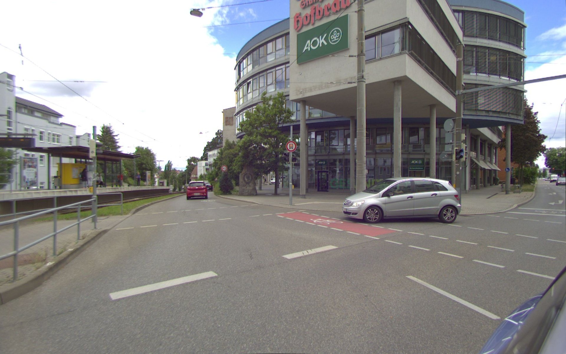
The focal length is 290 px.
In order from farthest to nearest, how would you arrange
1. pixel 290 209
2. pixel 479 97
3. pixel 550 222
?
pixel 479 97
pixel 290 209
pixel 550 222

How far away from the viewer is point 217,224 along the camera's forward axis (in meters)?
9.70

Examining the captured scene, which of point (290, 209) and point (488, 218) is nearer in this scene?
point (488, 218)

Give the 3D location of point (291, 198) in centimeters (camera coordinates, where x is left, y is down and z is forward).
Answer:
(-87, 163, 1984)

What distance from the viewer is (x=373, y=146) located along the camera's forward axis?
3032 centimetres

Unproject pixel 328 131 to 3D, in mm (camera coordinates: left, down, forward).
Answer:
(-5424, -4479, 31985)

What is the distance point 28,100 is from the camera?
42.6m

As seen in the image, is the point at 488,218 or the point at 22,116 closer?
the point at 488,218

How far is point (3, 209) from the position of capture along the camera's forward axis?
14.1m

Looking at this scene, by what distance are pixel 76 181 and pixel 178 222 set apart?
18.2m

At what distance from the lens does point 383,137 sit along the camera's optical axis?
99.0ft

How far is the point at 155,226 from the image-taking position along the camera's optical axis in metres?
9.17

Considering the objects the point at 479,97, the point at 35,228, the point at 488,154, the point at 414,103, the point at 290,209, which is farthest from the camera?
the point at 488,154

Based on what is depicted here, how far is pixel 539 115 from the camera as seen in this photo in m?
40.7

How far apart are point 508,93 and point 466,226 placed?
26518 mm

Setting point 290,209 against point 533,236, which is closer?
point 533,236

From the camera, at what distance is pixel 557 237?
24.9 ft

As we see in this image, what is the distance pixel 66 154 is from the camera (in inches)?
874

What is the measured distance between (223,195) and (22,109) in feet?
117

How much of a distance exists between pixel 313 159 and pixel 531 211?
21508 mm

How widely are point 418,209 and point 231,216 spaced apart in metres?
6.91

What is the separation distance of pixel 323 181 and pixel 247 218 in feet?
94.2

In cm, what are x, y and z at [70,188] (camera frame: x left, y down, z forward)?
(1418, 96, 1993)
